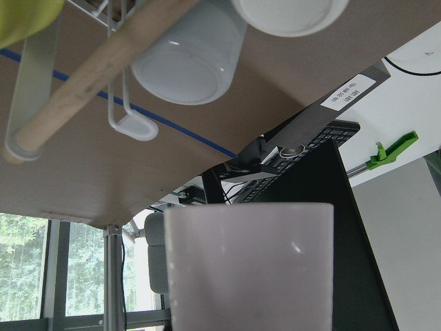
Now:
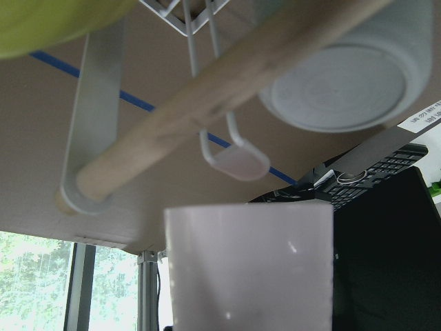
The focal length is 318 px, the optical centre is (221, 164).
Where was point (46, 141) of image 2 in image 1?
[5, 122]
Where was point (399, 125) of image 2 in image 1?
[322, 104]
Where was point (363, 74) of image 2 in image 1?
[188, 67]
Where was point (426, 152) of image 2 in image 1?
[359, 128]
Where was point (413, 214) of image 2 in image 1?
[329, 178]
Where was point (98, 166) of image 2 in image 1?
[28, 127]
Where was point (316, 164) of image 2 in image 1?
[252, 139]
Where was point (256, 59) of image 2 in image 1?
[102, 61]
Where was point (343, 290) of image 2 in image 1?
hidden
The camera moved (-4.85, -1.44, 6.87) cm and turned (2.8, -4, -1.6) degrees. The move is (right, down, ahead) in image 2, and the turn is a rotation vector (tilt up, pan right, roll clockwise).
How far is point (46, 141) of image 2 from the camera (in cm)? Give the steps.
Match in image 1: (5, 122)
Lens distortion: small
Without the rotation = (5, 122) rotated by (-2.8, 4, 1.6) degrees = (38, 134)
Parallax in x = 38 - 46 = -8 px, too small to triangulate
Estimated depth ~ 35.3 cm
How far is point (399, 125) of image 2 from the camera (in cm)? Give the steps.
Match in image 1: (322, 104)
Lens distortion: small
Without the rotation = (322, 104) rotated by (-2.8, 4, 1.6) degrees = (348, 122)
Parallax in x = 348 - 399 = -51 px
Pixels from centre = 348 - 221 = 127 px
Depth = (focal length * move right - pixels from centre * move ahead) / parallax = (318 * (-4.85) - 127 * 6.87) / (-51) = (-1542.3 - 872.49) / (-51) = -2414.79 / (-51) = 47.3 cm
